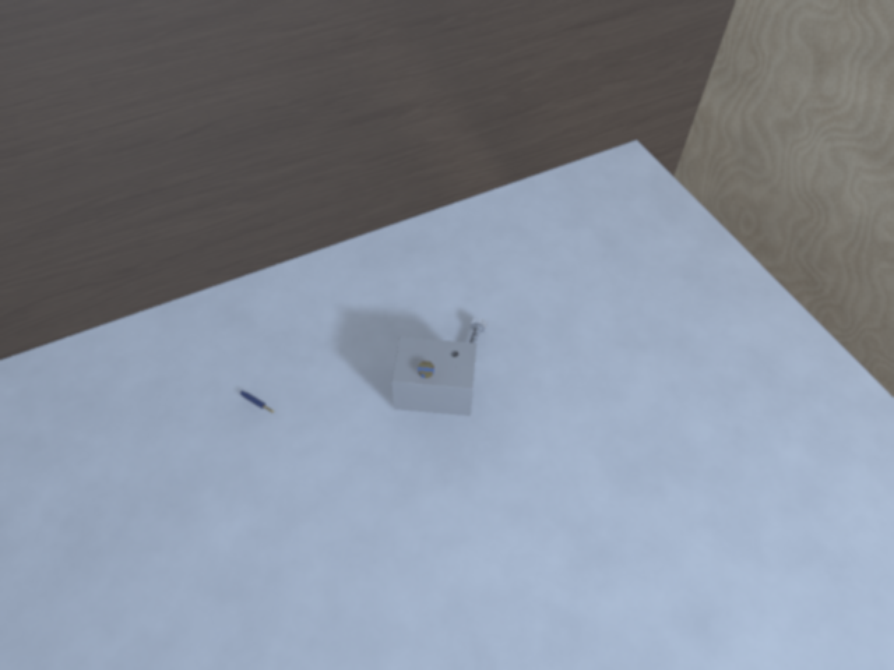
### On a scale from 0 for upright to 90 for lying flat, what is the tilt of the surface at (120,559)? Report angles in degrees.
90 degrees

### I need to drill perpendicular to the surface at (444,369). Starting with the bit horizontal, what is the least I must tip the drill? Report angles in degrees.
90 degrees

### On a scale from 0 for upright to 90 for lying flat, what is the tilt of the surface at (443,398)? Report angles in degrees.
0 degrees

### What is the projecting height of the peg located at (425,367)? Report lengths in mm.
7 millimeters

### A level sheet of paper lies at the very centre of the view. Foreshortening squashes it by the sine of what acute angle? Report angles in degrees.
54 degrees

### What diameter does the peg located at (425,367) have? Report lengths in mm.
17 millimeters

